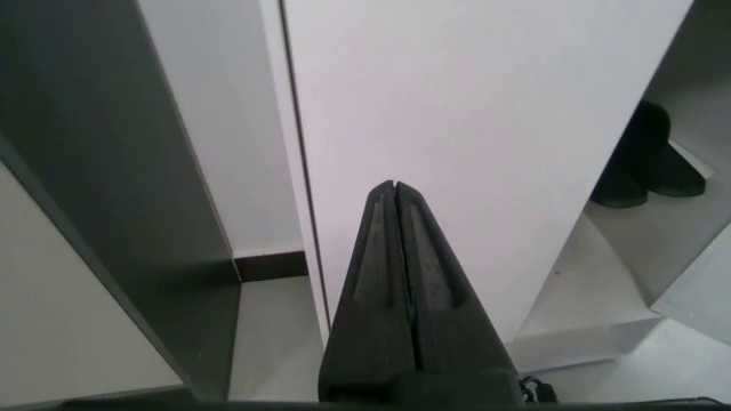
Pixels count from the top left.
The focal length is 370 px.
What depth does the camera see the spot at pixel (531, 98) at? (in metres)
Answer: 0.238 metres.
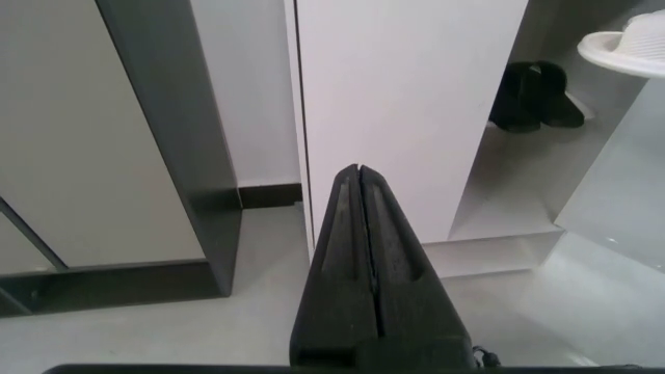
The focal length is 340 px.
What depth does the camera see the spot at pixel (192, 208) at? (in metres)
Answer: 0.494 metres.
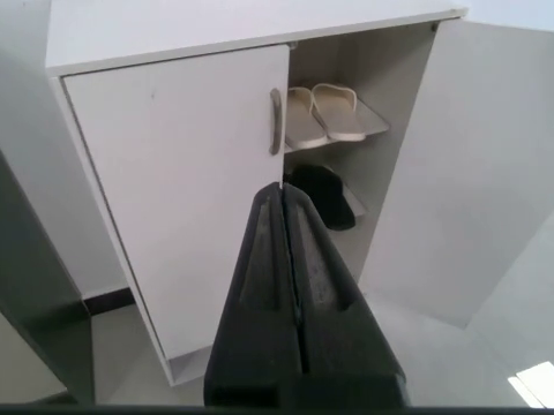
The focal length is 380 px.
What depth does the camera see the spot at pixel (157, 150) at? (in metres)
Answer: 0.420 metres.
